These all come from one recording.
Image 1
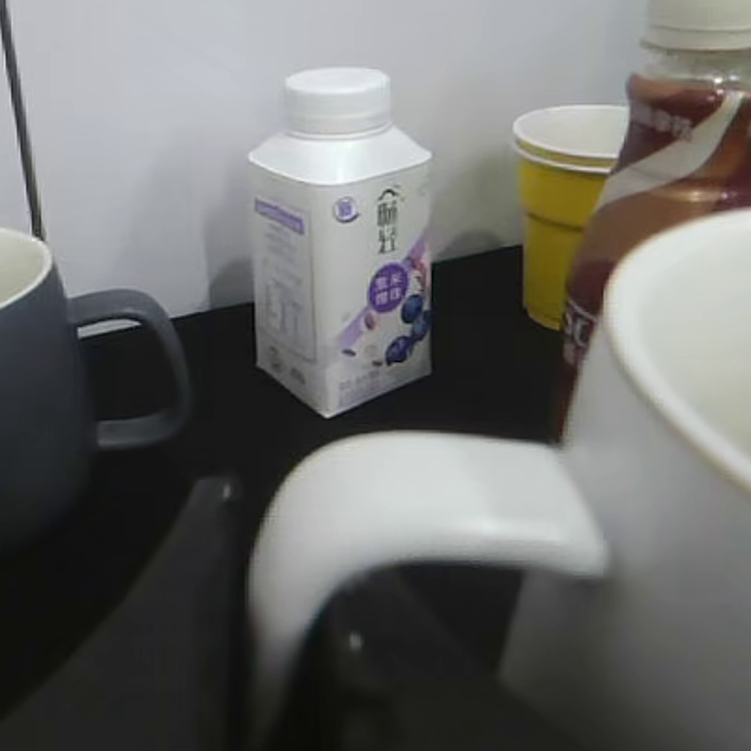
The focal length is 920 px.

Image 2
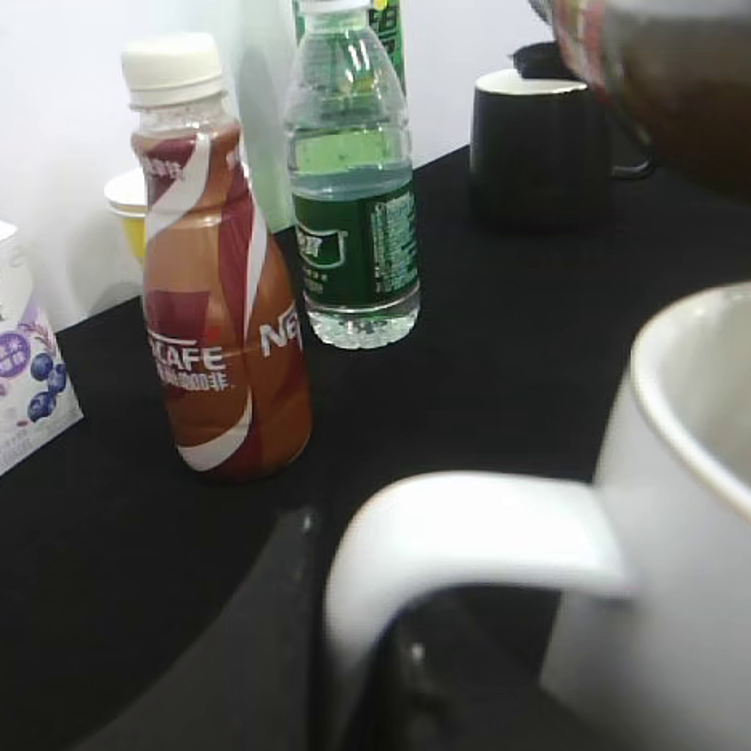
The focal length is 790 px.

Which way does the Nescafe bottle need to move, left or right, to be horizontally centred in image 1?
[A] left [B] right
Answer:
A
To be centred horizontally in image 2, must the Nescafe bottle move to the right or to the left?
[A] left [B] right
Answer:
B
